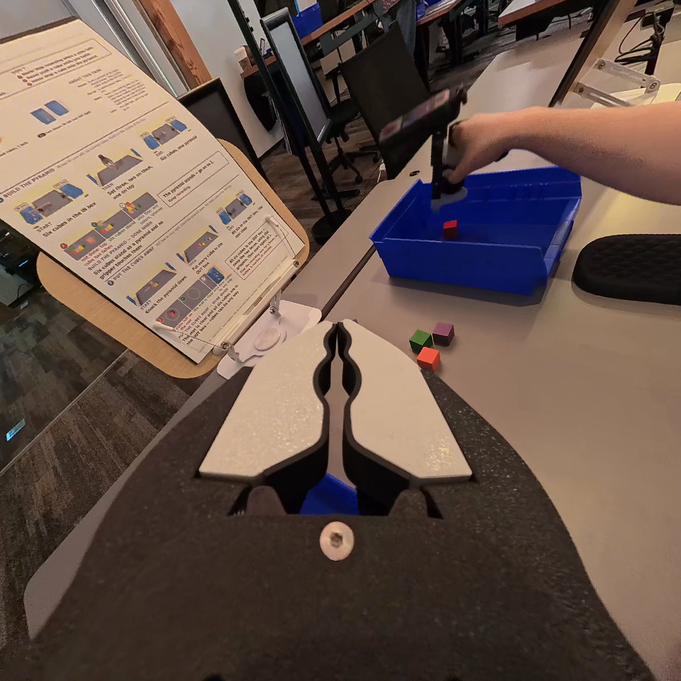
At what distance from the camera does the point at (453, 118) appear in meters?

0.407 m

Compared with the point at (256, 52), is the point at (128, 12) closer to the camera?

No

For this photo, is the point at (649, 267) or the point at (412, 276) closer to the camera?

The point at (649, 267)

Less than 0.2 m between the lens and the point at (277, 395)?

Yes

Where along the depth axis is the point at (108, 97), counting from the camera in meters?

0.388 m

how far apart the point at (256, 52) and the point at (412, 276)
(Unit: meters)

1.860 m

